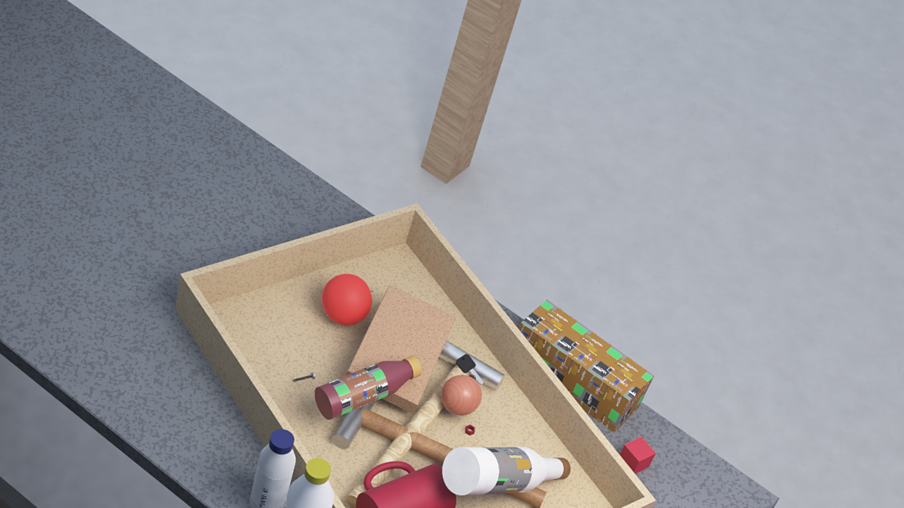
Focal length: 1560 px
what depth is the hammer at (427, 414) at
I need it in m. Just the number.
2.15
Now find how far the box at (587, 365) is from the hammer at (427, 414). I need it in m. Just the number.
0.24
I need to know: is the mug at (407, 489) nearer the camera than the point at (371, 307) is? Answer yes or no.
yes
Going by depth from the camera, is the point at (900, 286) the nearer one relative to the point at (420, 250)? Answer yes or no.
no
What is the depth value of the box at (587, 365) in m? Just the number.
2.21
Is the point at (484, 232) farther from the camera than the point at (359, 384), or is it the other way around?
point at (484, 232)
